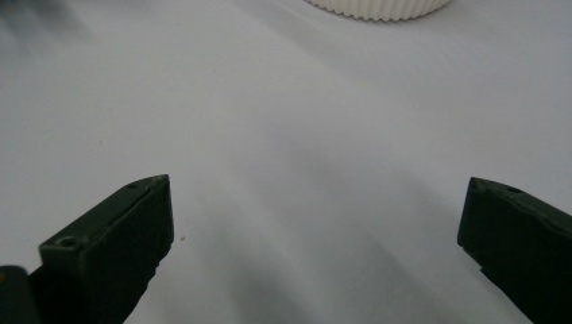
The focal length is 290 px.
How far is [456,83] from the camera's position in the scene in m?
0.17

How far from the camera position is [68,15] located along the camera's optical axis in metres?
0.24

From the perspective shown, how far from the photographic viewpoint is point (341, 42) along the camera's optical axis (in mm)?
199

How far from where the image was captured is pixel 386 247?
0.12 m

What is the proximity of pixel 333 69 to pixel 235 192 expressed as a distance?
0.10 metres

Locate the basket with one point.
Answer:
[378, 7]

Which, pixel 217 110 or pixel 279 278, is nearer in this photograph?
pixel 279 278

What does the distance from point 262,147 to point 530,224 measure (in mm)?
111

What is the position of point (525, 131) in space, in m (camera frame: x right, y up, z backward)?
(0.123, 0.015, -0.149)

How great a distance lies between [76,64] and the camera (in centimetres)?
20.4

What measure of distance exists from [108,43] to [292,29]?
13.6 centimetres

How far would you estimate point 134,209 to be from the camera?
0.217 ft

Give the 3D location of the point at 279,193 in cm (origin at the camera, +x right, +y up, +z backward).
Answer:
(-0.3, -1.5, -13.6)

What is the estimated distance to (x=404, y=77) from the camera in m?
0.18

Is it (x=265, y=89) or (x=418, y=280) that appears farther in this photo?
(x=265, y=89)

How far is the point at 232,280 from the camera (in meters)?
0.12

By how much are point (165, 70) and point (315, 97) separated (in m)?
0.10

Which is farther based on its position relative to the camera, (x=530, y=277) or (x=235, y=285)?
(x=235, y=285)
